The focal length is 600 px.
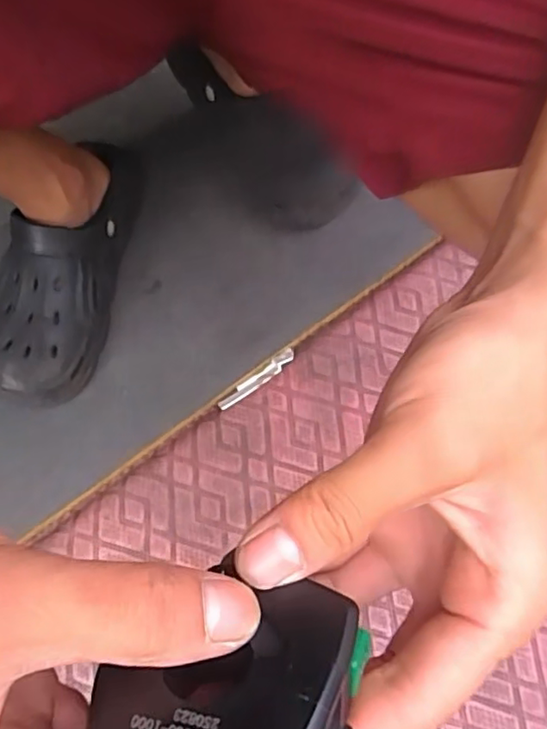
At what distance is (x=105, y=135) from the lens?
0.678m

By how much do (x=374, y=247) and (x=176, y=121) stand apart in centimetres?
25.9

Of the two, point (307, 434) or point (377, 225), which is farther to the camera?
point (377, 225)

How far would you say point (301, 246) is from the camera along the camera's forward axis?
0.625m

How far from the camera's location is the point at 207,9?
1.282ft

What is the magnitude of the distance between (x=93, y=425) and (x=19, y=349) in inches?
3.87

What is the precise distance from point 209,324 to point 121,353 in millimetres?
95

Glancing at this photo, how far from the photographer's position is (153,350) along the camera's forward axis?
591 mm

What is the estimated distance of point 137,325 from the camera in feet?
1.979

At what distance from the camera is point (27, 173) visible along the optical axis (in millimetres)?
483

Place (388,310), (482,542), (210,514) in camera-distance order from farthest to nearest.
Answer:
(388,310) → (210,514) → (482,542)

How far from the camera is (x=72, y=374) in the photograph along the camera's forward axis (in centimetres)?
56.3

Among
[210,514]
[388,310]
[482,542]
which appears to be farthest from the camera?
[388,310]

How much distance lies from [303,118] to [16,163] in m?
0.284

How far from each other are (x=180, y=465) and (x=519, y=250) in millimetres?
403

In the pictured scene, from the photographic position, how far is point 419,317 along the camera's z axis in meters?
0.592

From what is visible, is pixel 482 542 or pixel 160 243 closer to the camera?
pixel 482 542

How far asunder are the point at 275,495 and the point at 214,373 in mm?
126

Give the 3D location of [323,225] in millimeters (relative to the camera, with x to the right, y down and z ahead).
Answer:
(51, -143, 623)

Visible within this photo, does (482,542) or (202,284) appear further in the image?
(202,284)

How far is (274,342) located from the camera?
593mm

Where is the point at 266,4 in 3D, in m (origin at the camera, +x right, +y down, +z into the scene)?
(-0.004, -0.206, 0.350)

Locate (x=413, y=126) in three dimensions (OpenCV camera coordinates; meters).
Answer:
(0.077, -0.131, 0.337)
